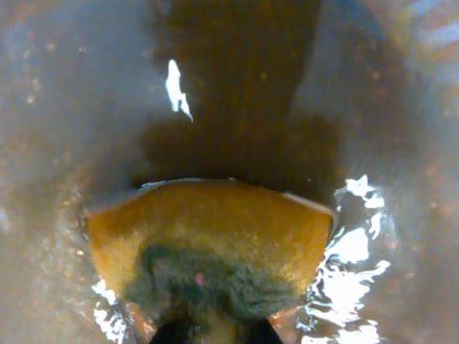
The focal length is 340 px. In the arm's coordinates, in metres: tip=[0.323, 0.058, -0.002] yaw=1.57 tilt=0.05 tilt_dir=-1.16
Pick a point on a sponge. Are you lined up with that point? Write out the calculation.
Sponge: pixel (208, 240)
Spot straight below the gripper: (214, 300)
Offset right in the image ≈ -0.001 m
Offset up in the image ≈ 0.027 m
Image right, in the arm's axes = (cos(yaw), sin(yaw)) = (cos(1.57), sin(1.57)) = (0.001, 1.000)
Image up, in the arm's axes = (-sin(yaw), cos(yaw)) = (-1.000, 0.001)
Move = offset right × image right + offset up × image up = -0.001 × (0.001, 1.000) + 0.027 × (-1.000, 0.001) = (-0.027, -0.001) m
Goal = tip + move = (0.323, 0.058) + (-0.027, -0.001) = (0.296, 0.057) m
Length of the move = √((-0.027)² + (-0.001)²) = 0.027 m
Lined up (within 0.02 m)? 0.027 ≥ 0.02, so no
